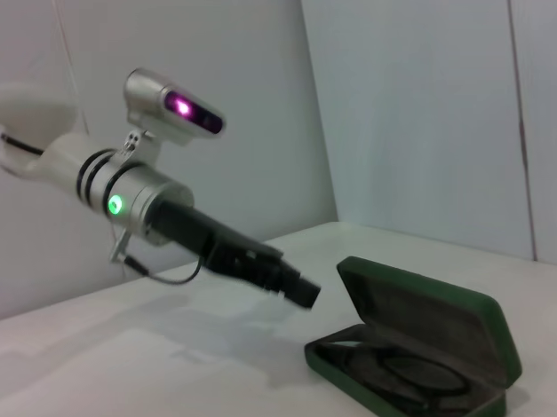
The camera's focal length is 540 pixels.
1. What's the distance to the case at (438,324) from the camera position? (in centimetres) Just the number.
36.3
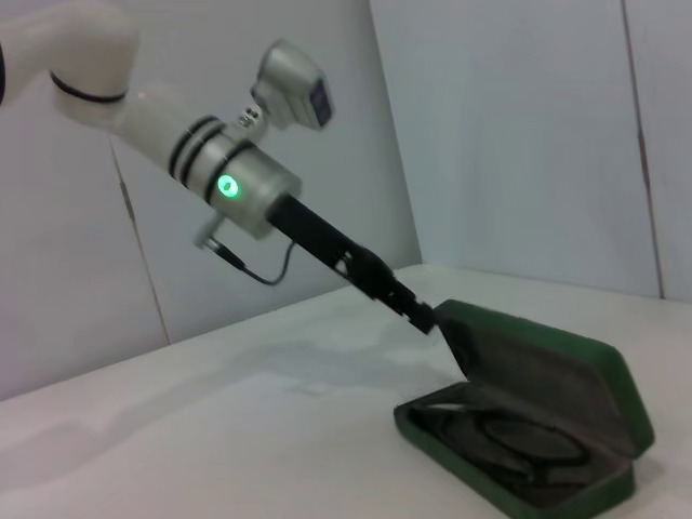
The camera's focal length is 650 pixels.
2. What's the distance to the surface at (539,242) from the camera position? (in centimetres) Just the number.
75.2
